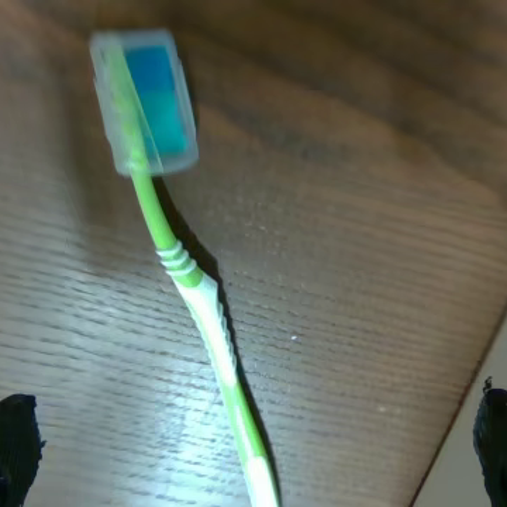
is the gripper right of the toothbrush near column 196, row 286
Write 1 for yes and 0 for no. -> 1
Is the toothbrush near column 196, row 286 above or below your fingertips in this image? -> In the image, the toothbrush near column 196, row 286 is above the fingertips.
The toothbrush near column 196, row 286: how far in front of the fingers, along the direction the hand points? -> 2.3 inches more.
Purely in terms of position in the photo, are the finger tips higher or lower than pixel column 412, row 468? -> In the photo, the finger tips appear higher than pixel column 412, row 468.
